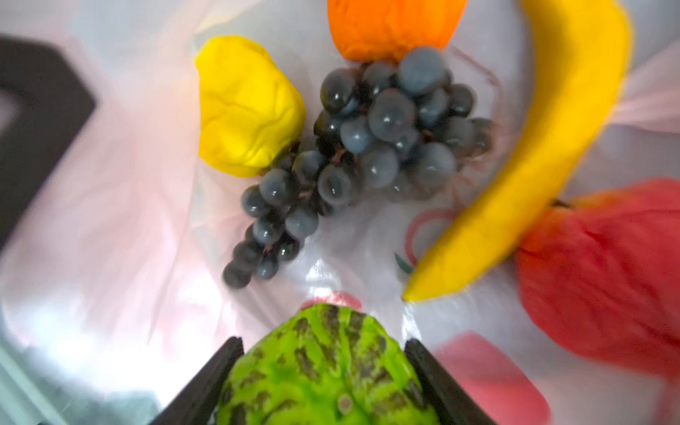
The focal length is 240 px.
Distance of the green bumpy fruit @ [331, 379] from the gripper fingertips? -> 0.030 metres
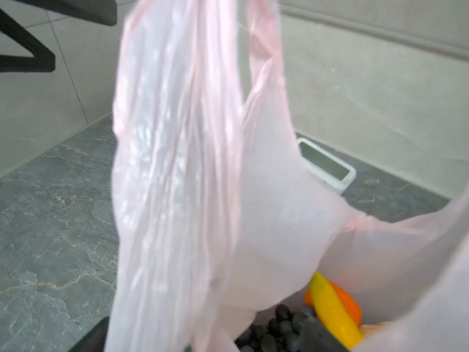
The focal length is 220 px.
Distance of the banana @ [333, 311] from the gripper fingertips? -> 0.204 metres
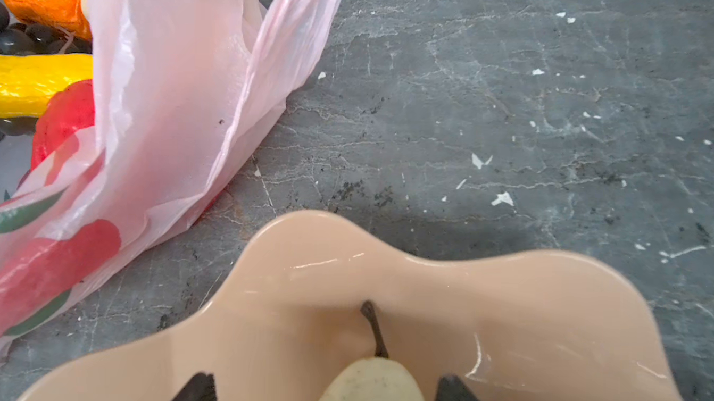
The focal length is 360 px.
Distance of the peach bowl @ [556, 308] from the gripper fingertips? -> 0.079 metres
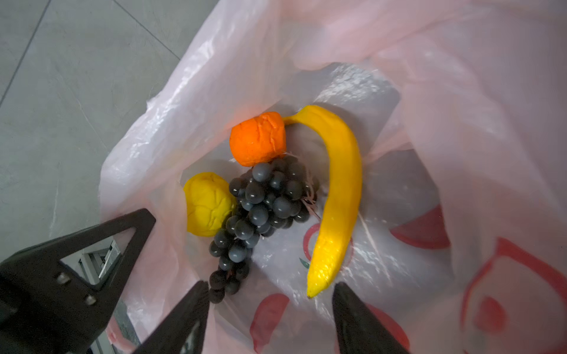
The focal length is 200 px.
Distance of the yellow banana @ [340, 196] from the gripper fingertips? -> 0.111 metres
